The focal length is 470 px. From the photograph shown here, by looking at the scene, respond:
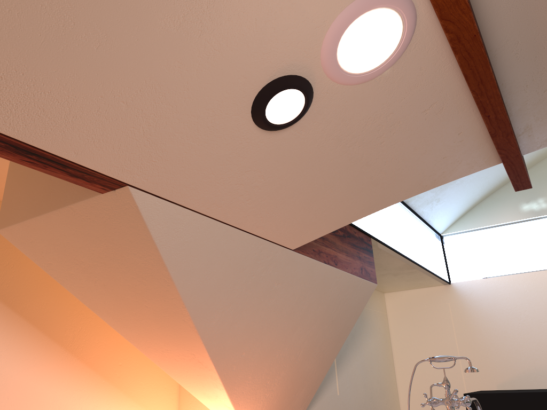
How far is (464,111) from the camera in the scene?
2.17 meters

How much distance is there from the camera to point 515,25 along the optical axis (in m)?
1.85

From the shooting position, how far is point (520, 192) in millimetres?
5365

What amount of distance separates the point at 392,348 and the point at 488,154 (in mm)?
3575

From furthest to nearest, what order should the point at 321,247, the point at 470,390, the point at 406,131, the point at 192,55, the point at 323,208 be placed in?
the point at 470,390 > the point at 321,247 > the point at 323,208 > the point at 406,131 > the point at 192,55

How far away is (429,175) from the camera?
99.3 inches

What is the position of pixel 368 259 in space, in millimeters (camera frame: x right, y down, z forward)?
(677, 252, 3381)

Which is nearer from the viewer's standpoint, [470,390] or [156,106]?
[156,106]

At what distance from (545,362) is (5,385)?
4782mm

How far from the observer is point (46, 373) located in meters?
2.59

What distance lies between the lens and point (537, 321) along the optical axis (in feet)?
16.1

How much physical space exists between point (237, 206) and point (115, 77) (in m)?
0.79

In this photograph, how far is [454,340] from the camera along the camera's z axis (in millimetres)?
5293

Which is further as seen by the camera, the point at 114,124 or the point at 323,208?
the point at 323,208

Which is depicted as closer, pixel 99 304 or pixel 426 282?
pixel 99 304

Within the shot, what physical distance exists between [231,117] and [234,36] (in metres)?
0.29

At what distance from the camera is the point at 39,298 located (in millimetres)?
2644

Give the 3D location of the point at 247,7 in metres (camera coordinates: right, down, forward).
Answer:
(-0.07, -0.61, 1.32)

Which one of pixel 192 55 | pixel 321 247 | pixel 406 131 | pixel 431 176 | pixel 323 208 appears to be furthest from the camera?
pixel 321 247

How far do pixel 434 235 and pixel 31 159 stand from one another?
498cm

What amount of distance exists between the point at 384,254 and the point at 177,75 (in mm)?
3032

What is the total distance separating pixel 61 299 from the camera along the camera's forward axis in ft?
9.05

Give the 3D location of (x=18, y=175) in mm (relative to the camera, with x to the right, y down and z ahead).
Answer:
(-1085, -204, 2014)
